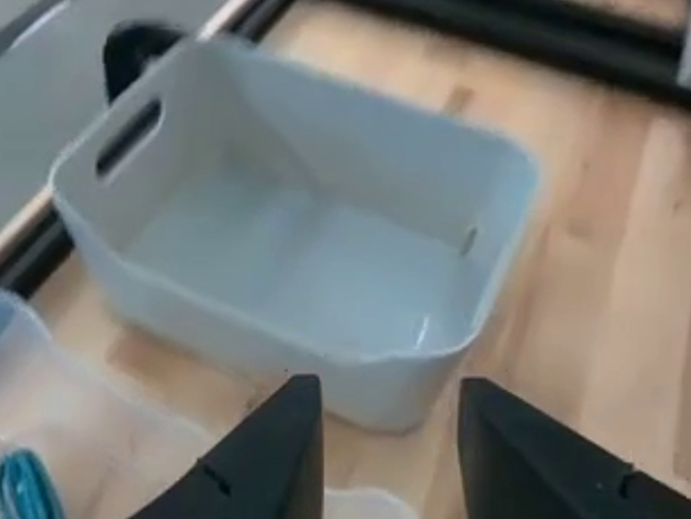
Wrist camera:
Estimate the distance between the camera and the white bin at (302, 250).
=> Around 397 mm.
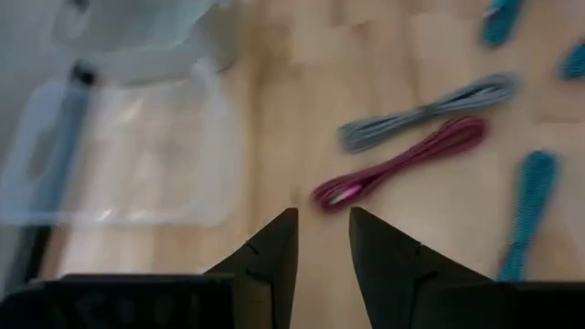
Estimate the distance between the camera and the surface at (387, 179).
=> Around 265 mm.
